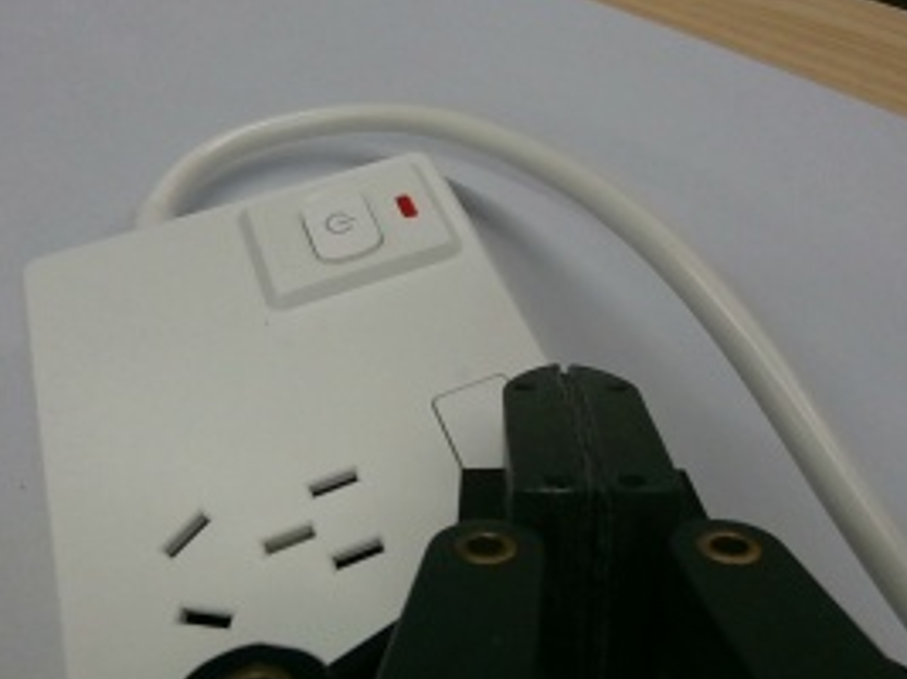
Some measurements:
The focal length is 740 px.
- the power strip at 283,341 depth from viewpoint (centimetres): 13.1
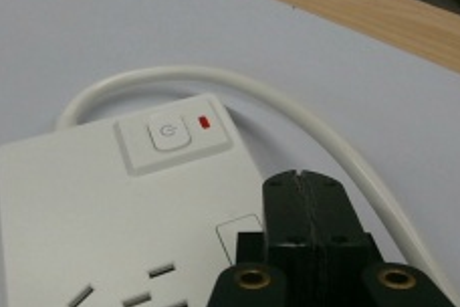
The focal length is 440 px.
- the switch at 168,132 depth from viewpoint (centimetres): 16.0
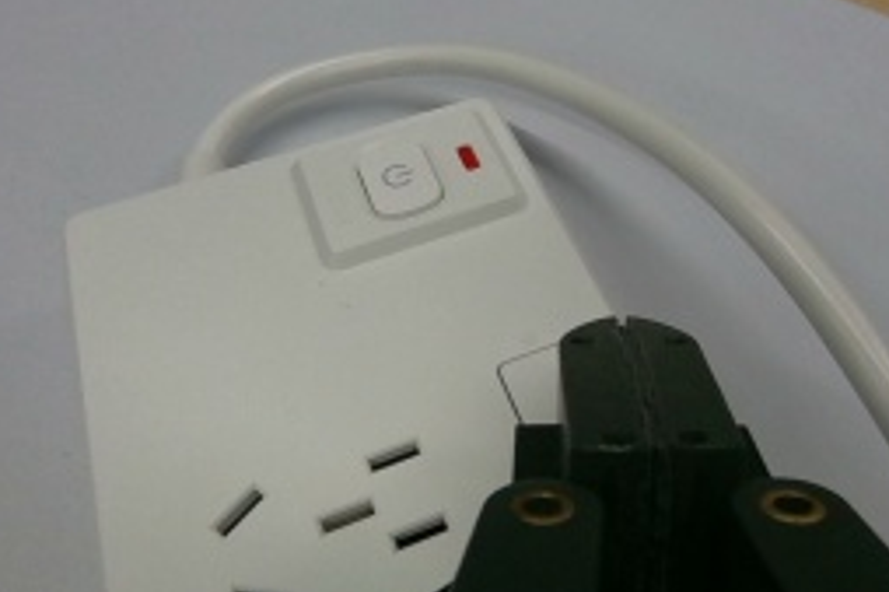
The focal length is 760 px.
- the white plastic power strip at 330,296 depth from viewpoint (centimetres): 12.9
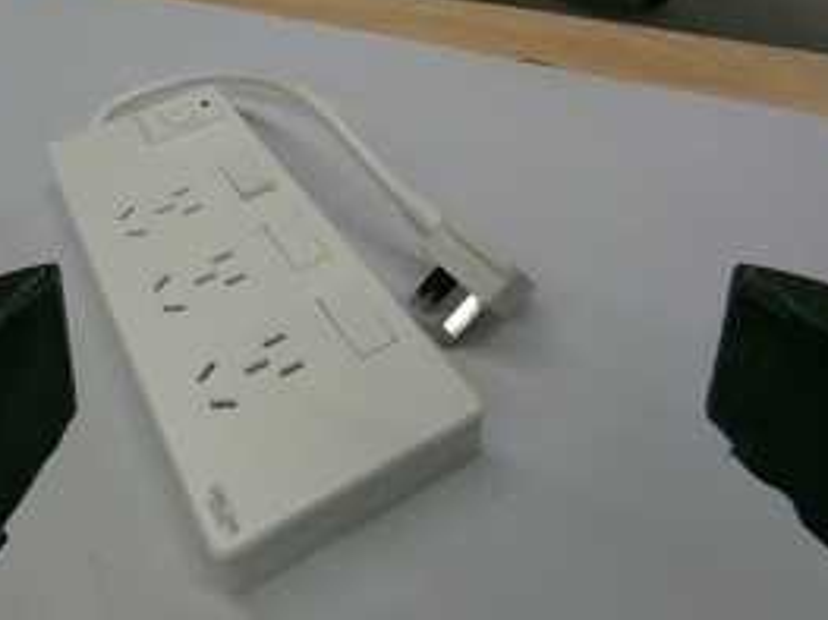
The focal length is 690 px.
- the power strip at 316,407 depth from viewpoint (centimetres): 20.2
